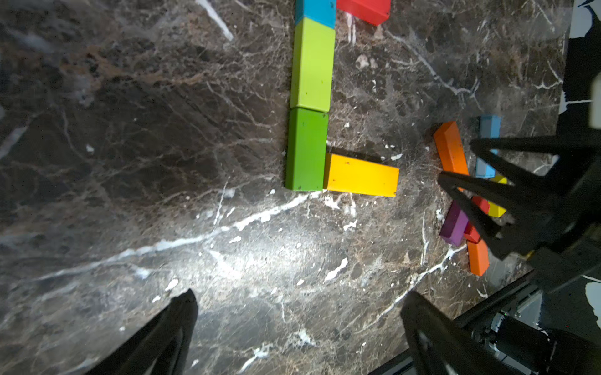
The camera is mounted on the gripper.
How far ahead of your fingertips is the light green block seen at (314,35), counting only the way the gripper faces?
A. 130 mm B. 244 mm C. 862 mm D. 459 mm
A

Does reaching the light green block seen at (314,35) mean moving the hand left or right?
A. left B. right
B

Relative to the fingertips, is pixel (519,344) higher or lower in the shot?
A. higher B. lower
B

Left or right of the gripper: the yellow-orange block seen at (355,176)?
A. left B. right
B

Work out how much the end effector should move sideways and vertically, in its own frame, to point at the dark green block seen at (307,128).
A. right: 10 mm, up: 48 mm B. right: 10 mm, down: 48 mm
A

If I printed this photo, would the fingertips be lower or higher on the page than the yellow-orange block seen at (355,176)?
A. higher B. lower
B

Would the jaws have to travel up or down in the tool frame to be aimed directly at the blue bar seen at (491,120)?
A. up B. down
A

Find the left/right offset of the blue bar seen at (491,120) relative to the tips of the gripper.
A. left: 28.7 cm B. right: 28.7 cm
B

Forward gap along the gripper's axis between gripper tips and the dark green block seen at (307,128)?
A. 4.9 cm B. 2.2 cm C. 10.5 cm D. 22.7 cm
C

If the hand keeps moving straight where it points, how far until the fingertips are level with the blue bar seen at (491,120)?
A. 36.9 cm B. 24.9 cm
B

